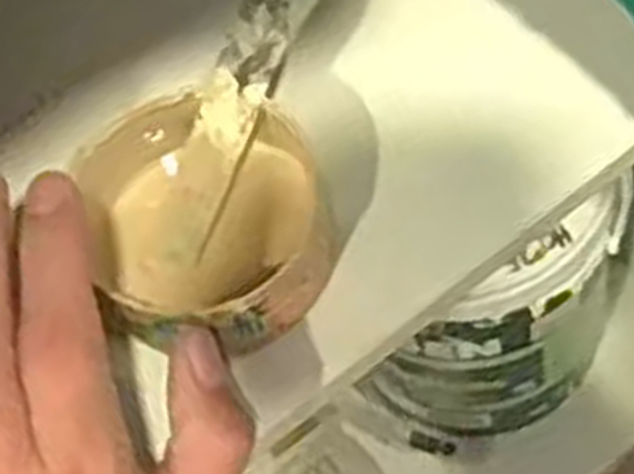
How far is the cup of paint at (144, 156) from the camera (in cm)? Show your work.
Endpoints: (91, 221), (333, 221)
Real size ≈ 8.3 cm
Apparent size = 333 - 91 = 242 px
Focal length ≈ 1250 px
Distance = focal length · real size / apparent size = 1250 · 8.3 / 242 = 42.9 cm
